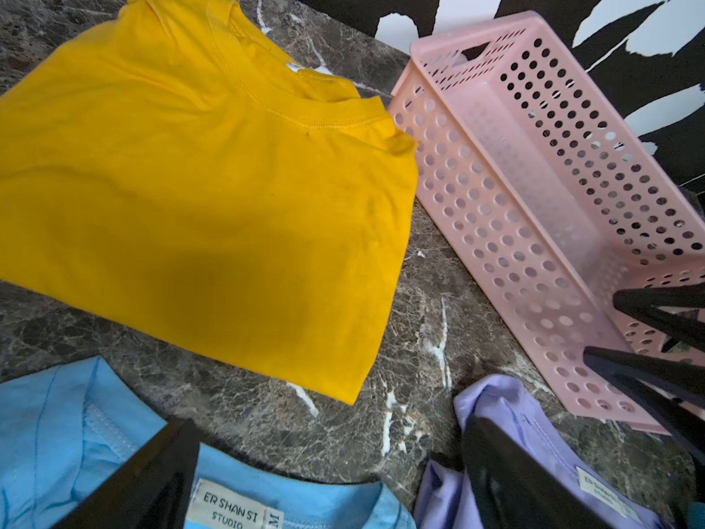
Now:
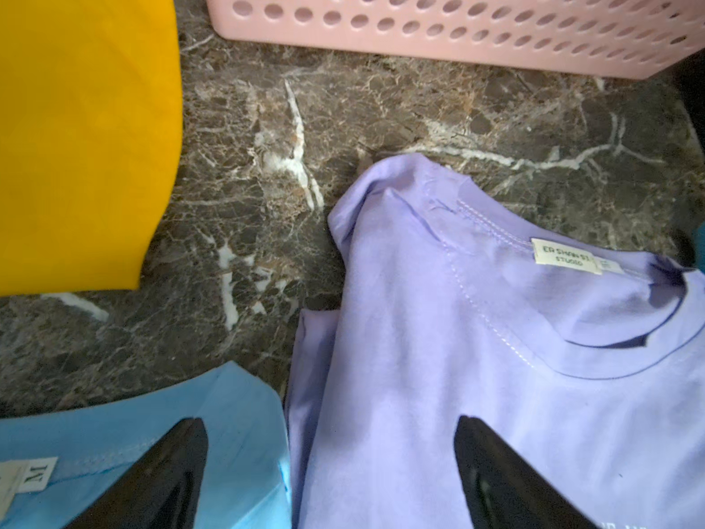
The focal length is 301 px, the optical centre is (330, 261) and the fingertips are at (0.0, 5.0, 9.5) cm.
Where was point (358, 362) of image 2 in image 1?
[479, 527]
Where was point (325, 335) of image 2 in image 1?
[455, 490]
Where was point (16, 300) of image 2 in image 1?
[273, 380]
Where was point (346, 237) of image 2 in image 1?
[467, 418]
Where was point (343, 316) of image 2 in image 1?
[468, 482]
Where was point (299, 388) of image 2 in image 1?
[431, 526]
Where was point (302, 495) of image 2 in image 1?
out of view
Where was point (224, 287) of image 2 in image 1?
[386, 422]
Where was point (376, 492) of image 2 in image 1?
out of view
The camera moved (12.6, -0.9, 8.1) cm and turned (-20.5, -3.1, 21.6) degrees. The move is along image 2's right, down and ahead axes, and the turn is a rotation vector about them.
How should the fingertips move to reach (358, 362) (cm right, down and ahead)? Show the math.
In image 1: (479, 527)
Lens distortion: small
Without the rotation = (479, 527) rotated by (20.5, 3.1, -21.6) degrees = (529, 323)
Disparity in x = 529 - 358 = 171 px
Pixels from centre = 529 - 330 = 199 px
Depth = (focal length * move right - pixels from centre * move ahead) / disparity = (301 * 12.6 - 199 * 8.1) / 171 = (3792.6 - 1611.9) / 171 = 2180.7 / 171 = 12.8 cm
Right of the camera: about 1.2 cm
Down from the camera: about 4.0 cm
From the fingertips = (right, down, depth) - fingertips = (1.2, 4.0, 12.8) - (0.0, 5.0, 9.5) = (1.2, -1.0, 3.3) cm
Between the fingers? no
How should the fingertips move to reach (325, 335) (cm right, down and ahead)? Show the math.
In image 1: (455, 490)
Lens distortion: small
Without the rotation = (455, 490) rotated by (20.5, 3.1, -21.6) degrees = (502, 304)
Disparity in x = 502 - 325 = 177 px
Pixels from centre = 502 - 330 = 172 px
Depth = (focal length * move right - pixels from centre * move ahead) / disparity = (301 * 12.6 - 172 * 8.1) / 177 = (3792.6 - 1393.2) / 177 = 2399.4 / 177 = 13.6 cm
Right of the camera: about -0.2 cm
Down from the camera: about 3.1 cm
From the fingertips = (right, down, depth) - fingertips = (-0.2, 3.1, 13.6) - (0.0, 5.0, 9.5) = (-0.2, -1.9, 4.1) cm
Between the fingers? no
